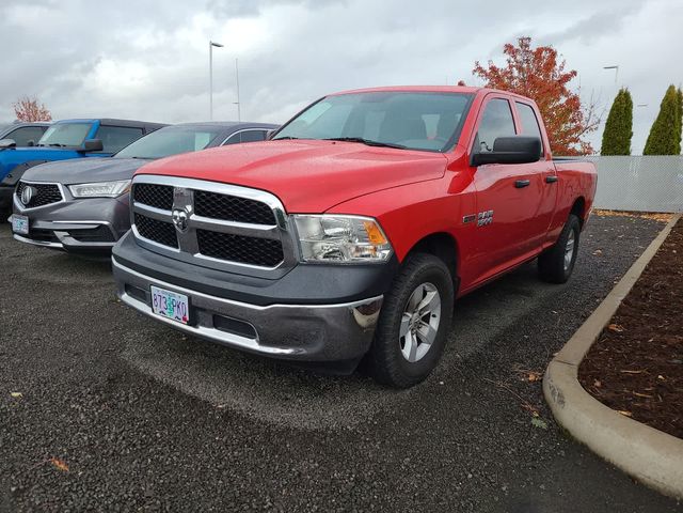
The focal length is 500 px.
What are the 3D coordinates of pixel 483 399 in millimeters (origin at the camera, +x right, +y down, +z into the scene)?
(810, 810, 2869)

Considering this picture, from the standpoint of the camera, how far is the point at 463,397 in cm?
289

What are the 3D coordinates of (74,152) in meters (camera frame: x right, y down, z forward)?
(-4.00, -1.56, 7.56)

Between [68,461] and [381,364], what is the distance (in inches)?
59.7

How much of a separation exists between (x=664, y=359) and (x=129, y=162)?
16.2 ft

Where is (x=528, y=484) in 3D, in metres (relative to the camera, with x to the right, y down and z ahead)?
(0.81, 0.98, 2.17)

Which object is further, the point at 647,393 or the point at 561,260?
the point at 561,260

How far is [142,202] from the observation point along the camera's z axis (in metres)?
3.04

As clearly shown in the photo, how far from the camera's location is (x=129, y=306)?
3.03 m

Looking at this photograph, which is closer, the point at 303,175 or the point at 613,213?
the point at 303,175

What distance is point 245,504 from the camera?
6.52ft

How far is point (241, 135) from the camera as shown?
6.11 metres

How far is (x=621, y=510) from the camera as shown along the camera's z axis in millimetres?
2033

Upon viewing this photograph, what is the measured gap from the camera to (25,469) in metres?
2.14

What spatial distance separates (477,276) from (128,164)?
370cm

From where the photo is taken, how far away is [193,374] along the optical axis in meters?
3.02

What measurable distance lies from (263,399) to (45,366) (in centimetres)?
143

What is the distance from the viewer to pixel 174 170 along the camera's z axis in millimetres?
2758

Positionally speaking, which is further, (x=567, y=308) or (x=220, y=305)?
(x=567, y=308)

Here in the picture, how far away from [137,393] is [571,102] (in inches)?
887

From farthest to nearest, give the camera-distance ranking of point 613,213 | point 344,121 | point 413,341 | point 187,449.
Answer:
point 613,213 > point 344,121 > point 413,341 > point 187,449

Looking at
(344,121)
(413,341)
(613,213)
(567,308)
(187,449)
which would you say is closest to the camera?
(187,449)

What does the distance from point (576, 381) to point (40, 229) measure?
4806mm
